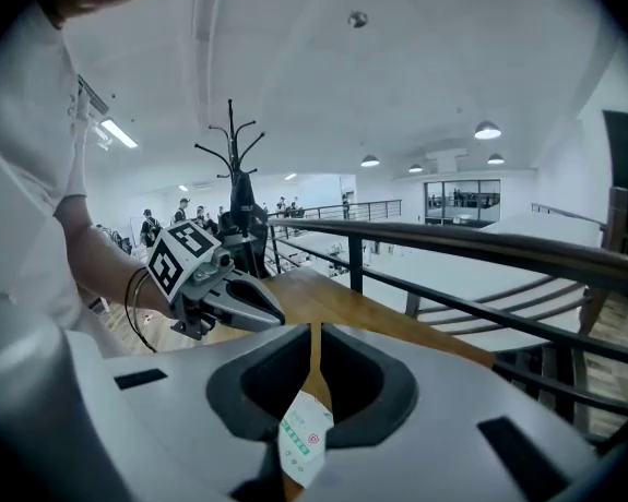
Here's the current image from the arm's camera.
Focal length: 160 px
[request] Please compute the straight-line distance between the spot at (295,308) and the spot at (270,159). [metres] No need to be exact. Reply in plain English.
[reply] Straight line: 5.0 metres.
[request] Seen from the camera, which is farther off, the spot at (271,325) or the tabletop @ (342,307)? Reply in plain English.
[reply] Farther: the tabletop @ (342,307)
